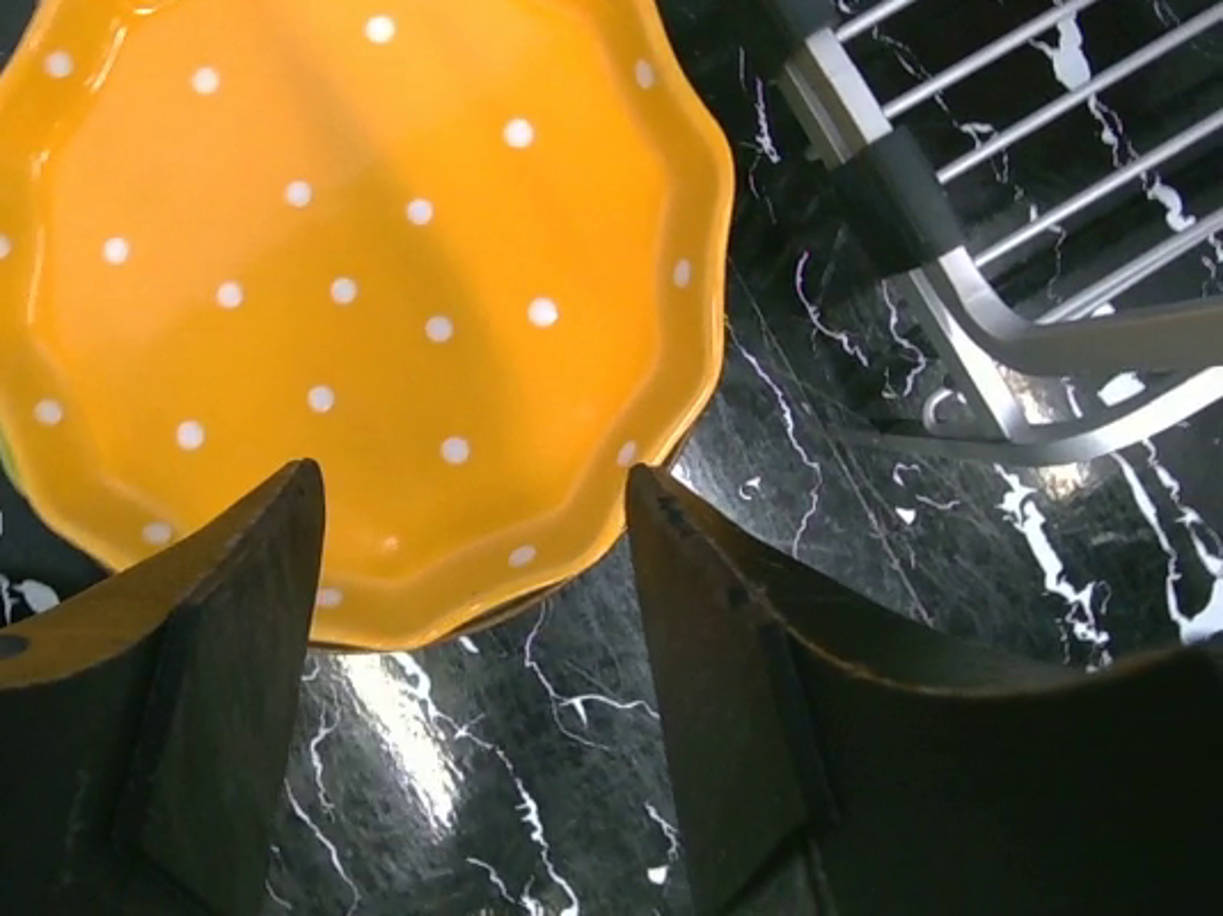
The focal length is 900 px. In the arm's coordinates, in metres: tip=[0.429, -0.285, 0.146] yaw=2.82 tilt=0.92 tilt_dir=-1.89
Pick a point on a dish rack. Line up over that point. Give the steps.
Dish rack: pixel (1143, 356)
Spot straight below the gripper: (484, 467)
Offset right in the image ~ 0.114 m
Offset up in the image ~ 0.023 m
Image right, in the arm's axes = (cos(yaw), sin(yaw)) = (cos(2.82), sin(2.82)) = (-0.949, 0.316)
Image up, in the arm's axes = (-sin(yaw), cos(yaw)) = (-0.316, -0.949)
Move = offset right * image right + offset up * image up = 0.114 * (-0.949, 0.316) + 0.023 * (-0.316, -0.949) = (-0.115, 0.014) m
Goal = tip + move = (0.429, -0.285) + (-0.115, 0.014) = (0.314, -0.271) m
Distance to move = sqrt((-0.115)**2 + 0.014**2) = 0.116 m
Lined up before moving (within 0.02 m)? 0.116 >= 0.02, so no
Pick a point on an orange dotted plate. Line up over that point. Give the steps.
Orange dotted plate: pixel (349, 172)
Spot straight below the gripper: (484, 467)
Offset right in the image ~ -0.036 m
Offset up in the image ~ 0.076 m
Image right, in the arm's axes = (cos(yaw), sin(yaw)) = (cos(2.82), sin(2.82)) = (-0.949, 0.316)
Image up, in the arm's axes = (-sin(yaw), cos(yaw)) = (-0.316, -0.949)
Move = offset right * image right + offset up * image up = -0.036 * (-0.949, 0.316) + 0.076 * (-0.316, -0.949) = (0.010, -0.083) m
Goal = tip + move = (0.429, -0.285) + (0.010, -0.083) = (0.439, -0.368) m
Distance to move = sqrt(0.010**2 + (-0.083)**2) = 0.084 m
Lined up before moving (within 0.02 m)? 0.084 >= 0.02, so no
